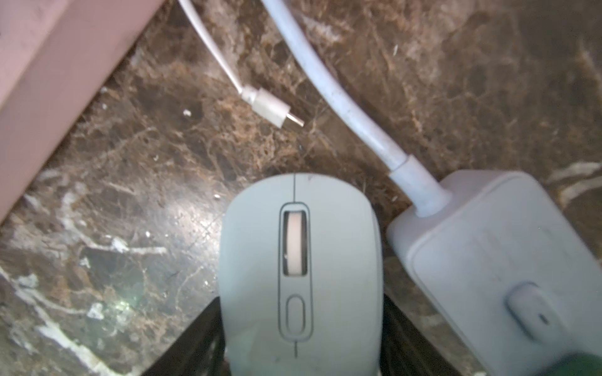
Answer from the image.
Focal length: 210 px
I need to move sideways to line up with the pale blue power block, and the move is 5.7 centimetres to the right.
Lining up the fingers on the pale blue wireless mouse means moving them 0.0 centimetres to the left and 3.8 centimetres up.
